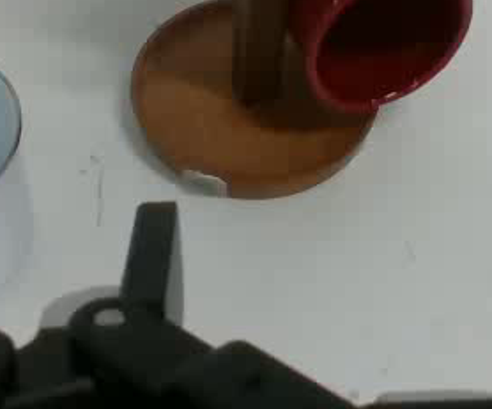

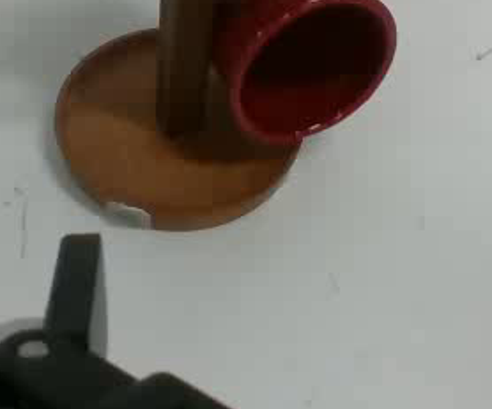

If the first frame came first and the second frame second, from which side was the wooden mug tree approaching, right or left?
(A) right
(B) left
A
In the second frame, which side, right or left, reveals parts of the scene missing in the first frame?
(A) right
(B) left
A
